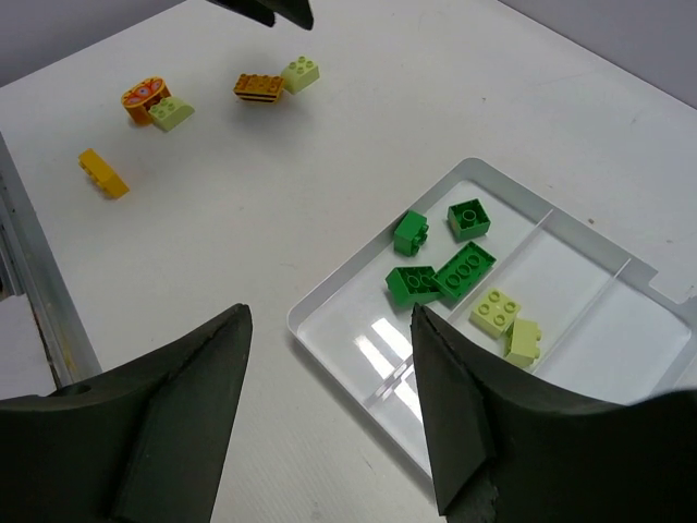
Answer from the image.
The move from the pale yellow-green lego near (494,313) to the green brick near (471,264) in camera left/right, up/down and forward/back is 1 centimeter left, 4 centimeters up and 3 centimeters forward.
The pale yellow-green lego near (494,313) is the target; the vertical direction the dark green lego near (468,218) needs to travel in the image is down.
For horizontal centring in the image, the dark green lego near (468,218) has to move to the left.
